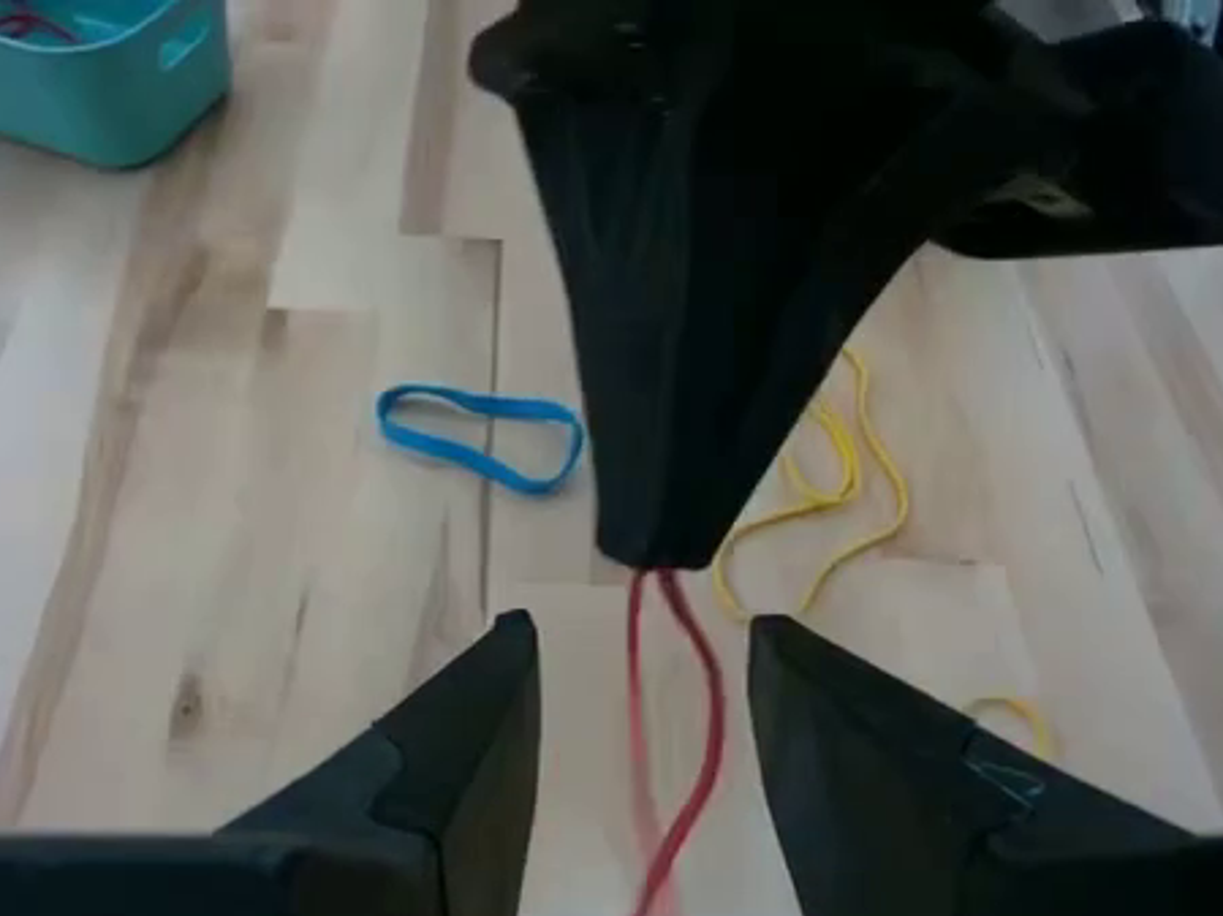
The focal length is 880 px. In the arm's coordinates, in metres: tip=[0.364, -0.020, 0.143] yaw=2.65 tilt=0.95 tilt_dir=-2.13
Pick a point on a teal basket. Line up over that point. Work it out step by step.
Teal basket: at (104, 96)
Where the gripper would land: (558, 888)
Gap right in the image ~ -0.175 m
Gap up in the image ~ 0.264 m
Image right, in the arm's axes = (cos(yaw), sin(yaw)) = (cos(2.65), sin(2.65)) = (-0.882, 0.472)
Image up, in the arm's axes = (-sin(yaw), cos(yaw)) = (-0.472, -0.882)
Move = gap right * image right + gap up * image up = -0.175 * (-0.882, 0.472) + 0.264 * (-0.472, -0.882) = (0.030, -0.315) m
New position = tip + move = (0.364, -0.020) + (0.030, -0.315) = (0.394, -0.335) m
Length of the move = sqrt(0.030**2 + (-0.315)**2) = 0.316 m
Lined up before moving (within 0.02 m)? 0.316 >= 0.02, so no
